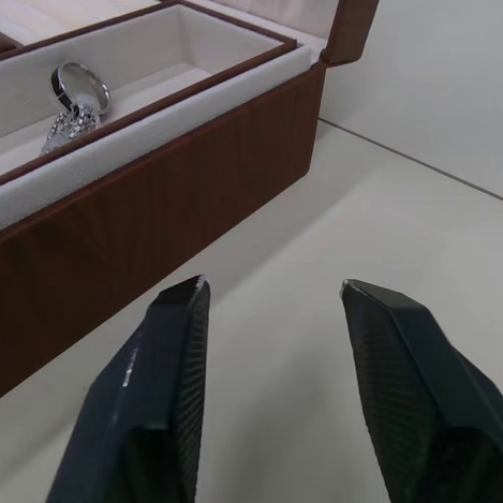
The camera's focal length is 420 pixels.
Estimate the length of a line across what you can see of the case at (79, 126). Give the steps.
True size ≈ 9.2 cm
Edges: (21, 47), (179, 264)
Size in pixels = √((179 - 21)² + (264 - 47)²) = 268 px
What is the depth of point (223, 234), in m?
0.17
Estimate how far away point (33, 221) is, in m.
0.10
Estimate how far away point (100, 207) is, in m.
0.11
